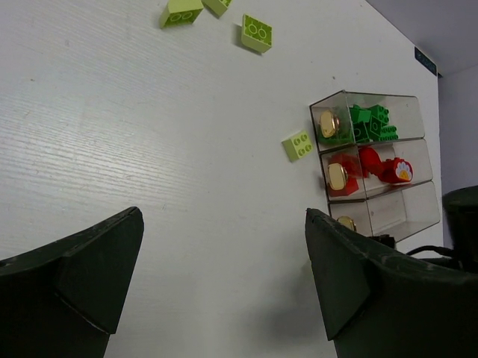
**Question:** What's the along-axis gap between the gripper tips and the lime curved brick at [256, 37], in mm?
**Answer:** 325 millimetres forward.

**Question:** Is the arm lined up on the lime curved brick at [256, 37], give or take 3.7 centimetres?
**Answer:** no

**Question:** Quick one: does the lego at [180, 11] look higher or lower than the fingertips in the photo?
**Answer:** In the photo, the lego at [180, 11] appears higher than the fingertips.

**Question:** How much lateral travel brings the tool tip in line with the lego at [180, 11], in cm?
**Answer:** 5.6 centimetres to the left or so.

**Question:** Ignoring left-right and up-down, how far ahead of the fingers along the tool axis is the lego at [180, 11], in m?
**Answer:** Looks like 0.270 metres.

